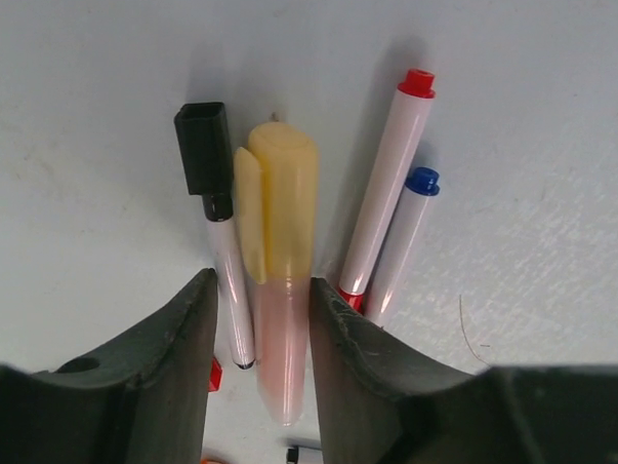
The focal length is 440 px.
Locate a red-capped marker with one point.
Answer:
(388,181)

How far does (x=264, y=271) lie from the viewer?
13.5 centimetres

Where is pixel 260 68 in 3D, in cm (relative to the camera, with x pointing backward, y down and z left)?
(-11.6, -4.3, 1.3)

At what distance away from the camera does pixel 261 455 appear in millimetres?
223

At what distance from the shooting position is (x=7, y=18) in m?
0.11

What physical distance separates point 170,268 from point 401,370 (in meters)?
0.10

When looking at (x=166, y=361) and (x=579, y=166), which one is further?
(x=579, y=166)

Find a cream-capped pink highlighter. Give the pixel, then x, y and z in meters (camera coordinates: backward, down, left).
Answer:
(283, 190), at (-0.118, -0.011, 0.007)

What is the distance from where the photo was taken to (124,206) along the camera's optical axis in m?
0.14

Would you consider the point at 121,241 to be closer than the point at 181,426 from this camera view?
No

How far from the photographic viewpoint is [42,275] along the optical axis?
0.16 m

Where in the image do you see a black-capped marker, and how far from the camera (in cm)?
(205, 159), 11.9 cm

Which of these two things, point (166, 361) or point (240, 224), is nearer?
point (166, 361)

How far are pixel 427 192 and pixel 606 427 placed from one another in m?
0.10

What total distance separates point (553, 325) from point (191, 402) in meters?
0.14

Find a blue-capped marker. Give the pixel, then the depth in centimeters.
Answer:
(409,227), 13.6 centimeters

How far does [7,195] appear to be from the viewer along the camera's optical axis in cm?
13.6

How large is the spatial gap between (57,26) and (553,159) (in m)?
0.14

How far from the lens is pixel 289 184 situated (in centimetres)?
11.7

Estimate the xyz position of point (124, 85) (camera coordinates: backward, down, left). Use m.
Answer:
(-0.117, -0.041, 0.051)

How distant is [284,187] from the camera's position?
0.385ft
